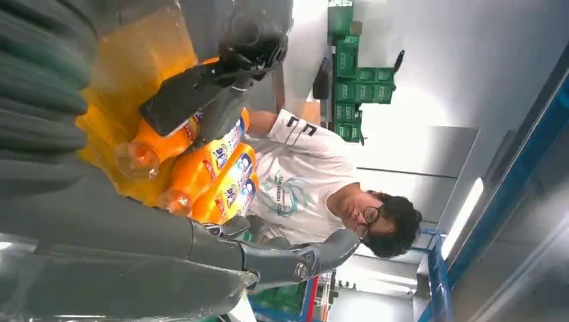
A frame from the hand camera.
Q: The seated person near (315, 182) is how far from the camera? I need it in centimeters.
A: Maybe 101.6 centimeters.
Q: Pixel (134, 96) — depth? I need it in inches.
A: Depth: 17.4 inches.
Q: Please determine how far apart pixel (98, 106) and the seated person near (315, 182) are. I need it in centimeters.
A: The distance is about 73.8 centimeters.
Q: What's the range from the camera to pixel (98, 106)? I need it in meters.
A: About 0.386 meters from the camera.
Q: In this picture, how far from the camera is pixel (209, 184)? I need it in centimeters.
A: Around 55.2 centimeters.
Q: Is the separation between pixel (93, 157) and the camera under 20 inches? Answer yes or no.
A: yes
